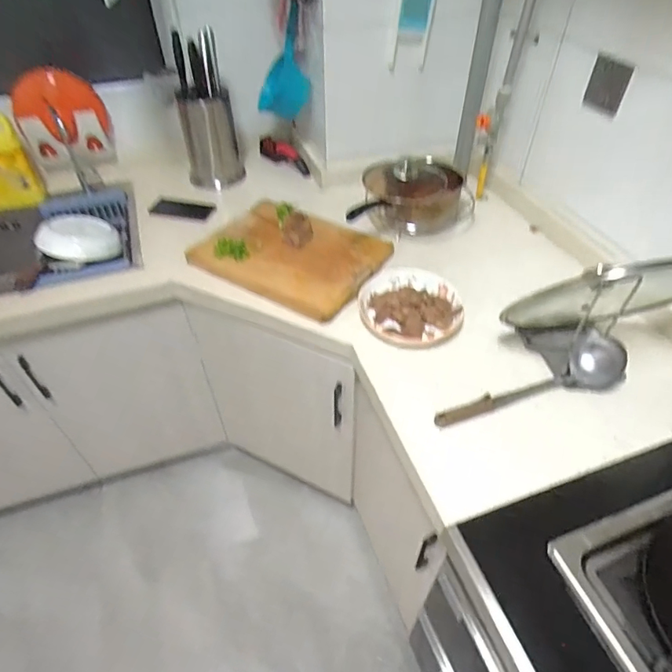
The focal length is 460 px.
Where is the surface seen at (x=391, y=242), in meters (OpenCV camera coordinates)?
(0.128, -0.216, 1.074)

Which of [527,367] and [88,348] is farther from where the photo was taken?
[88,348]

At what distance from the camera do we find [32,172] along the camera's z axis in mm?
1256

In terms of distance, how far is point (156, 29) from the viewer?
132.2 centimetres

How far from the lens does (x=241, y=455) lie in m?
1.502

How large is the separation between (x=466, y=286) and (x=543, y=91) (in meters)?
0.509

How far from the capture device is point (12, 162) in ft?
3.995

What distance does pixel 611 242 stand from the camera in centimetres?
95.1

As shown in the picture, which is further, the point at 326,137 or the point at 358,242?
the point at 326,137

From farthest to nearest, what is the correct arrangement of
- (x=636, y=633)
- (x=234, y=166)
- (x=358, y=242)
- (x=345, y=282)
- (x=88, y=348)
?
(x=234, y=166) > (x=88, y=348) > (x=358, y=242) > (x=345, y=282) > (x=636, y=633)

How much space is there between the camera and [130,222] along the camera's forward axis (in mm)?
1222

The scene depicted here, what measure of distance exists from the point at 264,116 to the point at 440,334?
0.933 metres

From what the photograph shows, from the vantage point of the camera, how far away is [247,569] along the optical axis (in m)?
1.360

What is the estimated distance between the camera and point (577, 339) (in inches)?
31.85

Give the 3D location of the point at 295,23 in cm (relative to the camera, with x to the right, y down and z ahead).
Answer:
(-10.0, -77.6, 115.0)

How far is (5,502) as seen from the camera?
139.7 centimetres

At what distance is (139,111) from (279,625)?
5.008ft

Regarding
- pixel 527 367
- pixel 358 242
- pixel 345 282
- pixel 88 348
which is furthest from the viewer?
pixel 88 348

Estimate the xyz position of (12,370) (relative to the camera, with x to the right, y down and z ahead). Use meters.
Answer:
(-0.757, 0.080, 1.084)

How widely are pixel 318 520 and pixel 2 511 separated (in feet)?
3.135

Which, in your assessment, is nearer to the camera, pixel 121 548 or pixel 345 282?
pixel 345 282

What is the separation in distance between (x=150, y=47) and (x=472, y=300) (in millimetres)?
1182

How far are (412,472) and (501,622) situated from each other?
0.216 meters
